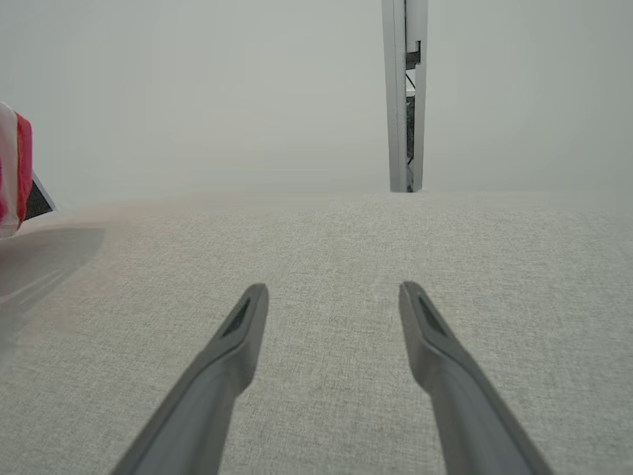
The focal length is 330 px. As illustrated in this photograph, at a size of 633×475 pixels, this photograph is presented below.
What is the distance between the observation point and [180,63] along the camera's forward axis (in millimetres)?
665

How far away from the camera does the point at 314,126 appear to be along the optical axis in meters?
0.66

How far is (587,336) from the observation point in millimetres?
169

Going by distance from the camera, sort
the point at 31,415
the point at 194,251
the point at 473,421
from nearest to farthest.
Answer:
the point at 473,421
the point at 31,415
the point at 194,251

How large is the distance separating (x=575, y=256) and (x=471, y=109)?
42.5 cm

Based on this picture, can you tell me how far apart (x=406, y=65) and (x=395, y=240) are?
432mm

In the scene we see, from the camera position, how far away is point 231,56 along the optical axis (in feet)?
2.08

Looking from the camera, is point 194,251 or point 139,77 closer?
point 194,251

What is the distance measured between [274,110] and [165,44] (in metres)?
0.24

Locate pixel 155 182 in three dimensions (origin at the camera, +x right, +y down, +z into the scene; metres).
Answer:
(-0.395, -0.134, 0.827)

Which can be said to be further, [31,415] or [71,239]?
[71,239]

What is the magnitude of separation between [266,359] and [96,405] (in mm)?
101

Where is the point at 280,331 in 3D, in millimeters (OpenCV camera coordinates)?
(-23, 60, 205)

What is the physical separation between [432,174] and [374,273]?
0.48 meters

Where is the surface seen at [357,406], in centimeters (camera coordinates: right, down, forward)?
(2.1, 8.5, 15.7)

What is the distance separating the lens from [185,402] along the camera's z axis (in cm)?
6.4

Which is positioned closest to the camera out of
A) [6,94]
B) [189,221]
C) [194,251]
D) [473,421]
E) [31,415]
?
[473,421]

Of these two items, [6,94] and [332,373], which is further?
[6,94]

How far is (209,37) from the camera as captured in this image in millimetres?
626

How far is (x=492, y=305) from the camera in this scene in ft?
0.65

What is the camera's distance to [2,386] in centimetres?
20.7

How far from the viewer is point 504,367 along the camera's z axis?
0.16 metres

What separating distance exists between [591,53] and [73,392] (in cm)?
73.7
